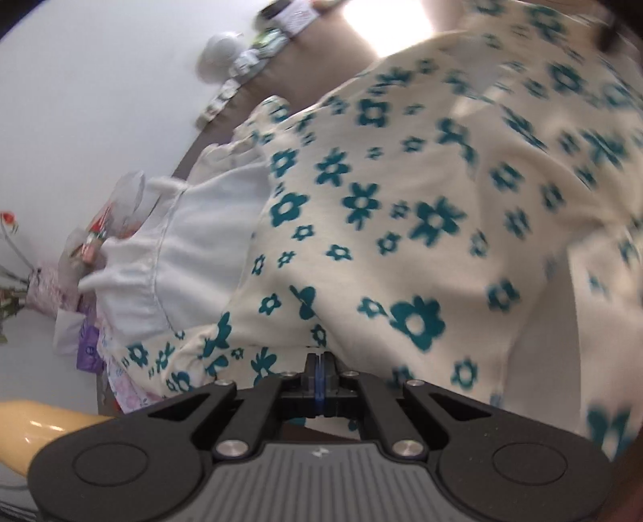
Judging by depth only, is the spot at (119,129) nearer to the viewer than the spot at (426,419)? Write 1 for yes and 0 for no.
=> 0
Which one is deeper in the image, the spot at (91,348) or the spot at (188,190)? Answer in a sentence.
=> The spot at (91,348) is deeper.
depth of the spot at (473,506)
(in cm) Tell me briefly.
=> About 3.6 centimeters from the camera.
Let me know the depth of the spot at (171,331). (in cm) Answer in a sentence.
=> It's 22.3 centimeters away.
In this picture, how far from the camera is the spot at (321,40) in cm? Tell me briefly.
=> Maybe 38.7 centimeters.
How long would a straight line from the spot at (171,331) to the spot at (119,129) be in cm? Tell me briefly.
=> Close to 54.2 centimeters.
